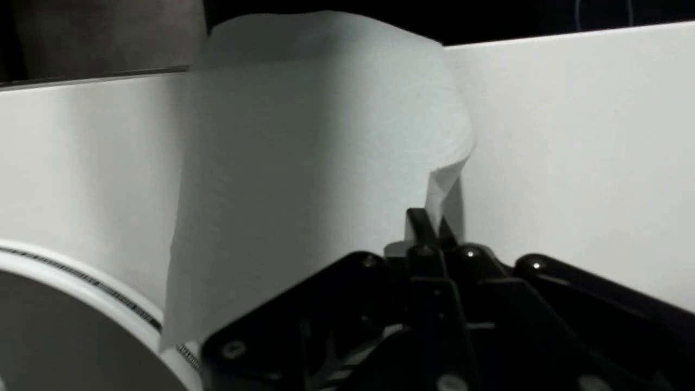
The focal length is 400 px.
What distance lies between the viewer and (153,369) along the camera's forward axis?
316 millimetres

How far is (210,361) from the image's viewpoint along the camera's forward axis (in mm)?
82

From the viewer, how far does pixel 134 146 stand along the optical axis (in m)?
0.300

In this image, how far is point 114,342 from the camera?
0.315m

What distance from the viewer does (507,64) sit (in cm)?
25.9

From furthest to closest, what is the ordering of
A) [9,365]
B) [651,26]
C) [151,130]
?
1. [9,365]
2. [151,130]
3. [651,26]

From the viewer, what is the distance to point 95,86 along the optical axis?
0.294 m

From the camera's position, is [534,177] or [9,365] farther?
[9,365]

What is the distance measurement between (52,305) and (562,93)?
406 millimetres

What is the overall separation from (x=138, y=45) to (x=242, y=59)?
1124 mm

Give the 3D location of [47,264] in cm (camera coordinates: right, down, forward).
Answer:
(-23.7, 5.3, 31.2)

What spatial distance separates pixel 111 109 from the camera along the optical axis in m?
0.296

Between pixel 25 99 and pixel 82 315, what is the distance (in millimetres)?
170

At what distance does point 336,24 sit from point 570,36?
15.1cm

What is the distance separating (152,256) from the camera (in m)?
0.317

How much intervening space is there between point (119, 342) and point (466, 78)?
0.327 metres

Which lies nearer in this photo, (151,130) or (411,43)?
(411,43)

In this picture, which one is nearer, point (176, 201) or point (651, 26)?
point (651, 26)

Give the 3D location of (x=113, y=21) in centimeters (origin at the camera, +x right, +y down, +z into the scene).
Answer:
(-69.9, -51.8, 117.9)

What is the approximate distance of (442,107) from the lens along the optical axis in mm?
258

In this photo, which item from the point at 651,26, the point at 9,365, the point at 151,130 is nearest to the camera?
the point at 651,26

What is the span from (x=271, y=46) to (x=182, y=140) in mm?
95

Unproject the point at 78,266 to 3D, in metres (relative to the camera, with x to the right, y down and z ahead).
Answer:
(-0.218, 0.056, 0.319)
